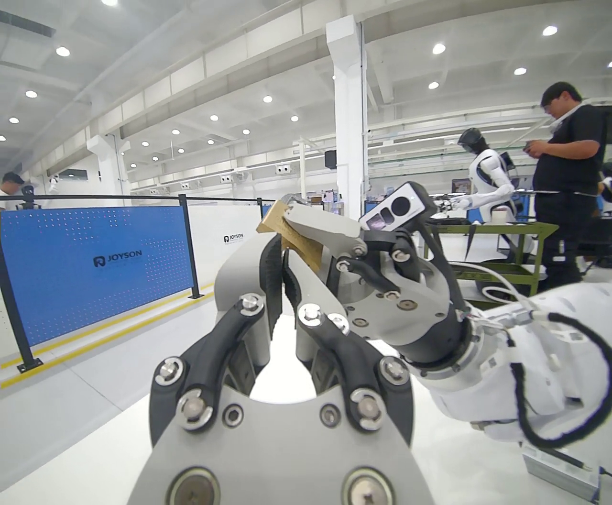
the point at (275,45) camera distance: 5927 mm
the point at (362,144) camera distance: 5910 mm
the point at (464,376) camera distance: 157 mm
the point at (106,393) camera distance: 1180 mm
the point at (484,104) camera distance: 6028 mm
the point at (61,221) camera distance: 1538 mm
